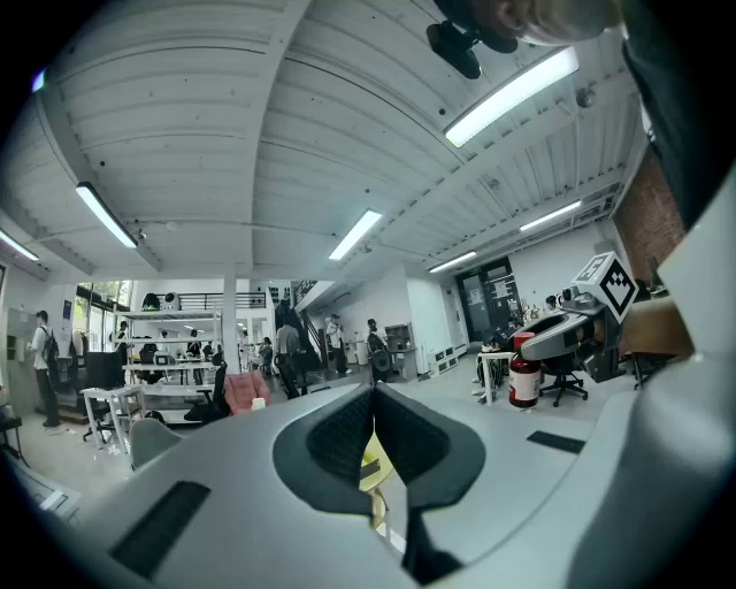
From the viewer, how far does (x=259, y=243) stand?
8.278 ft

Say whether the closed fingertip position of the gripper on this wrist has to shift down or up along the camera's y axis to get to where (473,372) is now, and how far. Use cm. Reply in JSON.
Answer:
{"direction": "down", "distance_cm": 155.3}

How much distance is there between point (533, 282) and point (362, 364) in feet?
17.499

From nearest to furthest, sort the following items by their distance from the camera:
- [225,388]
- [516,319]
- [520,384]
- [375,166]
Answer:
1. [520,384]
2. [375,166]
3. [225,388]
4. [516,319]

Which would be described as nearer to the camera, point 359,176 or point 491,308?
point 359,176

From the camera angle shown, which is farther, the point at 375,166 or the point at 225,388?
the point at 225,388

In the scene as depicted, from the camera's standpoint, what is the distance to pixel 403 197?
212.0 centimetres

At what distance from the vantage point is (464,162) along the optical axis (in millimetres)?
1572

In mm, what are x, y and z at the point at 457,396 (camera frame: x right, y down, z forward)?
(1367, 1595, 2391)

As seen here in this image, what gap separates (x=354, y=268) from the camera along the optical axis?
419.6cm

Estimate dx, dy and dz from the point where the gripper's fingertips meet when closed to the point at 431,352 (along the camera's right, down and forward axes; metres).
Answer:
(1.405, 1.260, 3.733)

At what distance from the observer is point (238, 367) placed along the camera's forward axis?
2.549 metres

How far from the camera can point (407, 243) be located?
346.4 centimetres

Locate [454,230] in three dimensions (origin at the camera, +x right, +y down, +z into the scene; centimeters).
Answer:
(165.2, -131.1, 313.3)

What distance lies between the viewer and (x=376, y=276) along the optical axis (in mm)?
4798

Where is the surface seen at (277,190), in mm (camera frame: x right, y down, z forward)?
(-1056, -1200, 1642)

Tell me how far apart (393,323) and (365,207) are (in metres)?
3.019

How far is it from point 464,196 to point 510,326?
7.691ft

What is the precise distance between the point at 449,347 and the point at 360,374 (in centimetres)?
228.9

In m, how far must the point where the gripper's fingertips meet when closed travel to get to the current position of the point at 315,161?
1.973

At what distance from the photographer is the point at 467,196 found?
7.105 feet

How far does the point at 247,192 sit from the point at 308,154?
0.708 m

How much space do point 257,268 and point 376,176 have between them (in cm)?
290.8

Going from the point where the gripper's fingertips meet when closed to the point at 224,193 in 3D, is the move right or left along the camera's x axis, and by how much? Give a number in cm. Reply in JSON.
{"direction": "left", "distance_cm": 163.3}

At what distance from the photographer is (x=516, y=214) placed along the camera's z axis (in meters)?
2.648

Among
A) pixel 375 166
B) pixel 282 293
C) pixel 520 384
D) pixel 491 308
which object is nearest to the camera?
pixel 520 384

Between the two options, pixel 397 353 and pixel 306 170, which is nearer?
pixel 306 170
